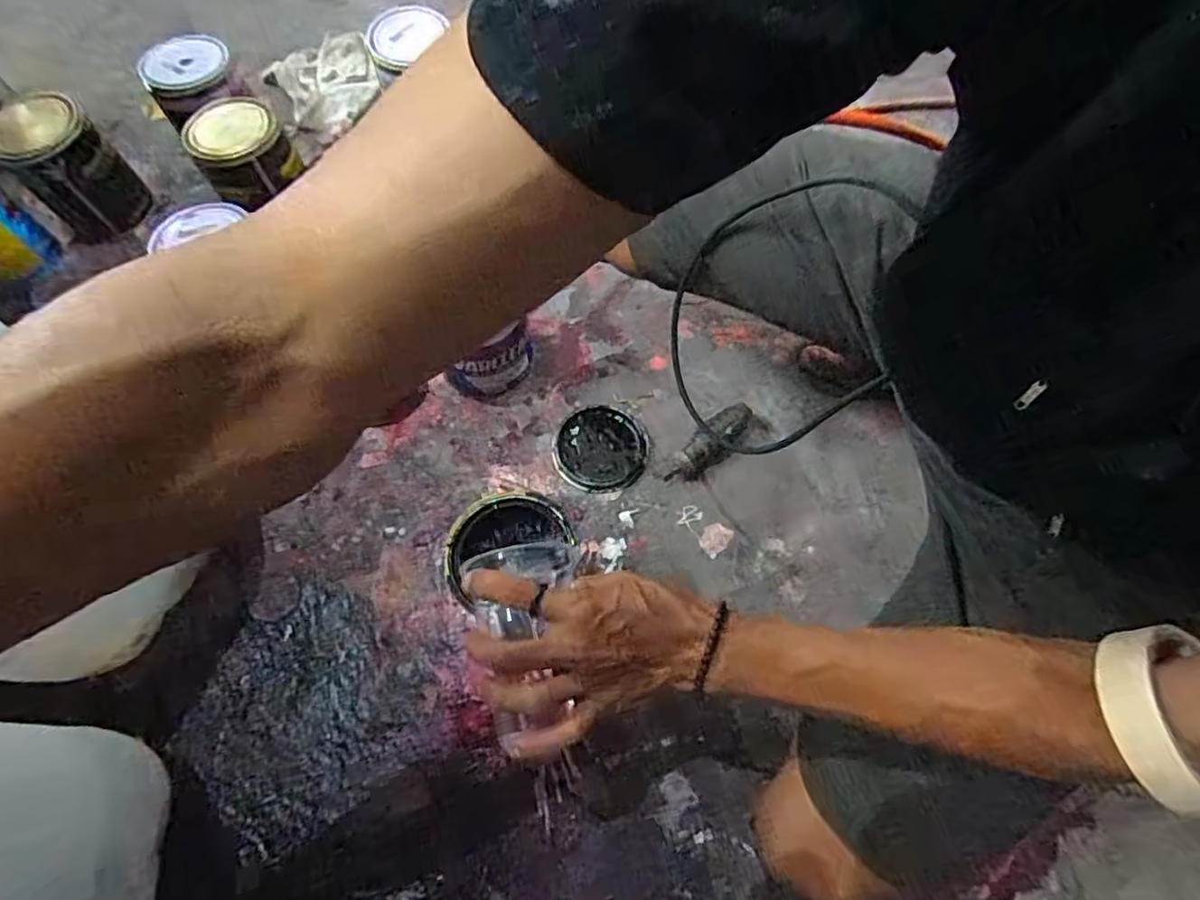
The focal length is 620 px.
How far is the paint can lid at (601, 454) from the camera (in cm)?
68.2
